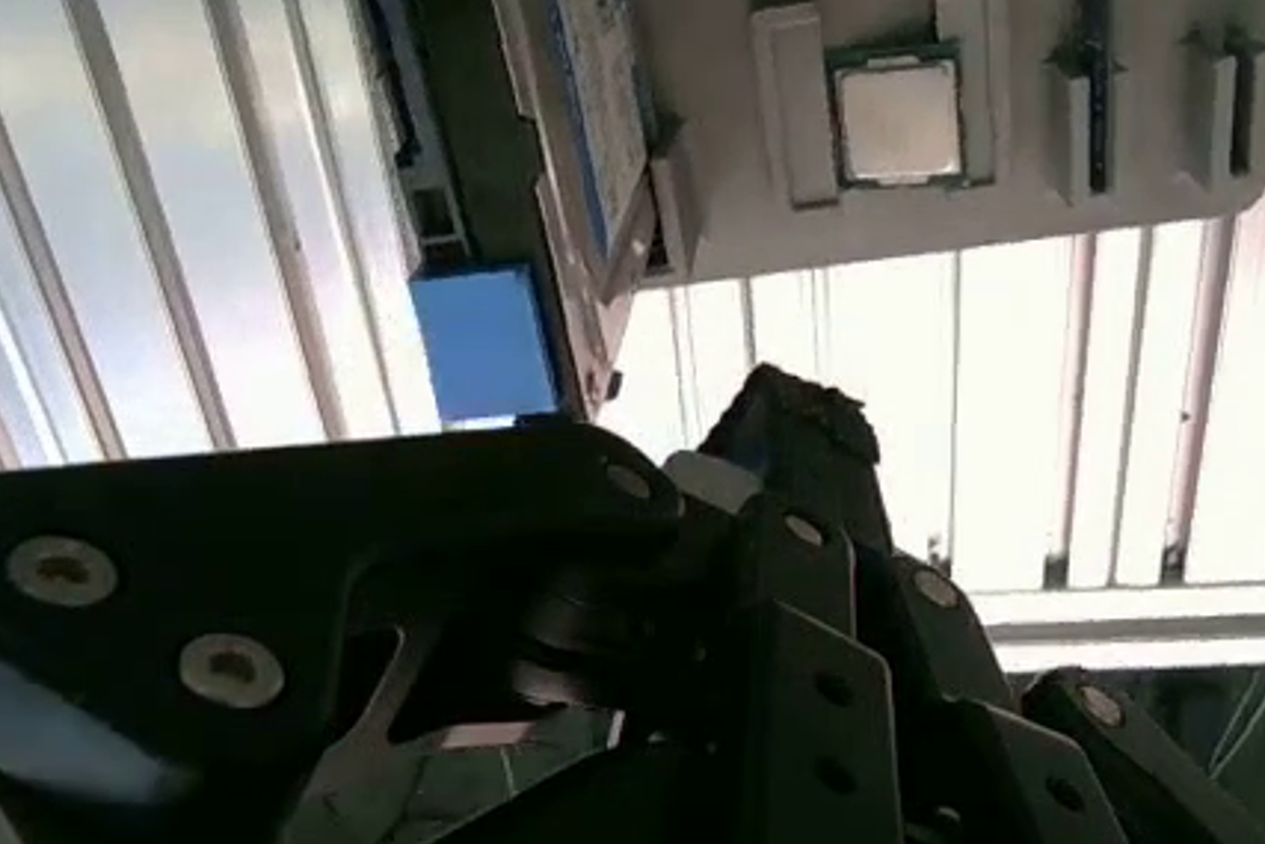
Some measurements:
**How wide is the small silver chip, so I know how far to open the claw?**
3 cm

